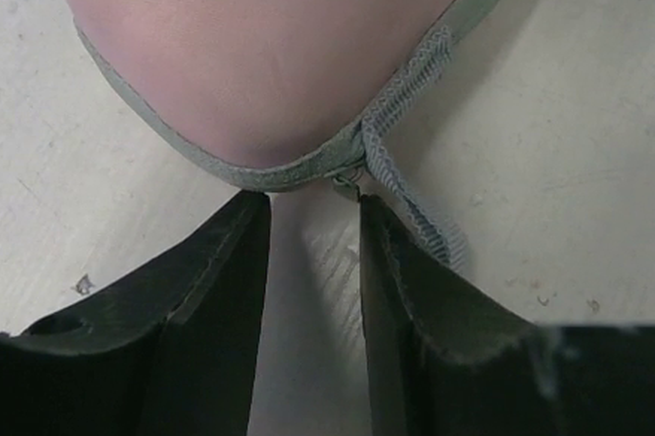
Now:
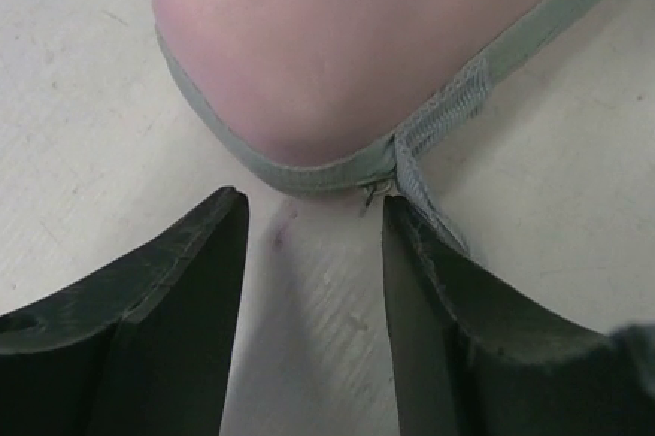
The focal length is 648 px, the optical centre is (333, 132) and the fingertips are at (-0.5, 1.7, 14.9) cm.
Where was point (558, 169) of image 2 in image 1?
[559, 79]
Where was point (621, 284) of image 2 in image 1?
[630, 193]
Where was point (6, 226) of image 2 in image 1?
out of view
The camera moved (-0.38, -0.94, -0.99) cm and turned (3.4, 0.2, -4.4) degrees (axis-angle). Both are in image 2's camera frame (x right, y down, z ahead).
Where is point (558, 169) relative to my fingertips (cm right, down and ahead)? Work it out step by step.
In image 1: (559, 79)
Lens distortion: small
With the camera's turn undone = (559, 79) rotated by (-3.4, -0.2, 4.4) degrees = (558, 135)
Shift in y = 135 - 169 = -34 px
Pixels from centre = 135 - 132 = 3 px
Depth = (focal length · move down - pixels from centre · move ahead) / shift = (648 · (-0.94) - 3 · (-0.99)) / (-34) = (-609.12 - (-2.97)) / (-34) = -606.15 / (-34) = 17.8 cm
Right of the camera = (x - centre x) · depth / focal length = (558 - 333) · 17.8 / 648 = 6.2 cm
Down from the camera = (y - centre y) · depth / focal length = (169 - 132) · 17.8 / 648 = 1.0 cm
Offset = (right, down, depth) - fingertips = (6.2, 1.0, 17.8) - (-0.5, 1.7, 14.9) = (6.7, -0.7, 2.9) cm
Would closing now pinch that exact spot? no
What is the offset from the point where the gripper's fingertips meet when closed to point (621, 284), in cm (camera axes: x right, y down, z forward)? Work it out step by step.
In image 1: (630, 193)
Lens distortion: small
With the camera's turn undone = (630, 193) rotated by (-3.4, -0.2, 4.4) degrees = (623, 255)
Shift in y = 255 - 284 = -29 px
Pixels from centre = 255 - 132 = 123 px
Depth = (focal length · move down - pixels from centre · move ahead) / shift = (648 · (-0.94) - 123 · (-0.99)) / (-29) = (-609.12 - (-121.77)) / (-29) = -487.35 / (-29) = 16.8 cm
Right of the camera = (x - centre x) · depth / focal length = (621 - 333) · 16.8 / 648 = 7.5 cm
Down from the camera = (y - centre y) · depth / focal length = (284 - 132) · 16.8 / 648 = 3.9 cm
Offset = (right, down, depth) - fingertips = (7.5, 3.9, 16.8) - (-0.5, 1.7, 14.9) = (8.0, 2.2, 1.9) cm
Would closing now pinch that exact spot? no
